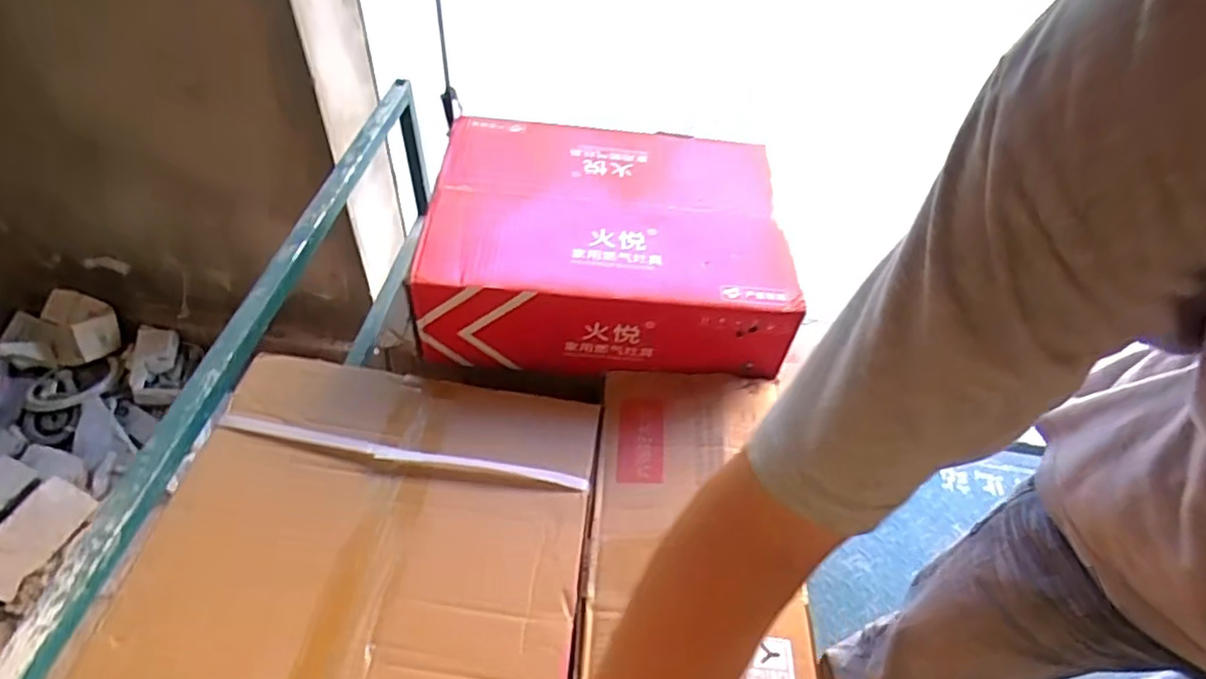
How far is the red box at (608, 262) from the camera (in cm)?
79.4
